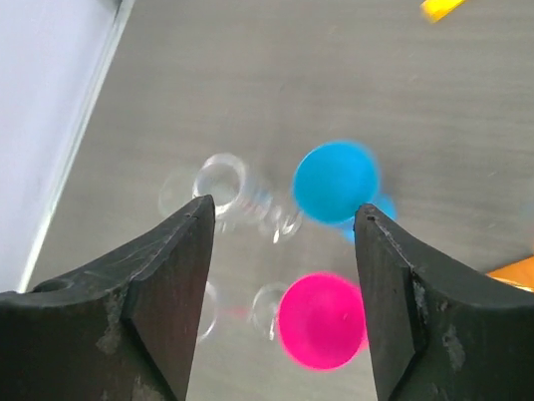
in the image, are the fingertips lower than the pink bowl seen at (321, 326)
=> no
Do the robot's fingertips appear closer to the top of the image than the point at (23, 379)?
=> yes
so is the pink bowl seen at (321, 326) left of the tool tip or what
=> no
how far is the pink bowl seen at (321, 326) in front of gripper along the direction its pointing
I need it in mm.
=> about 51 millimetres
